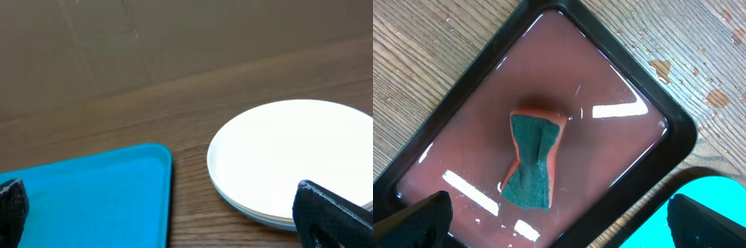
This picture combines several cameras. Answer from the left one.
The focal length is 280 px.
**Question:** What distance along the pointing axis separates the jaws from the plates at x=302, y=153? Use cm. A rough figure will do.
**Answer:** 19 centimeters

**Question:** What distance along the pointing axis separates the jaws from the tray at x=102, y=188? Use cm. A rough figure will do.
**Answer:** 22 centimeters

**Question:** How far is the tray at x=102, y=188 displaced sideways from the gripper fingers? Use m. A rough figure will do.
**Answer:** left 0.08 meters

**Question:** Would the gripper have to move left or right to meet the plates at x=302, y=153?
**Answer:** right

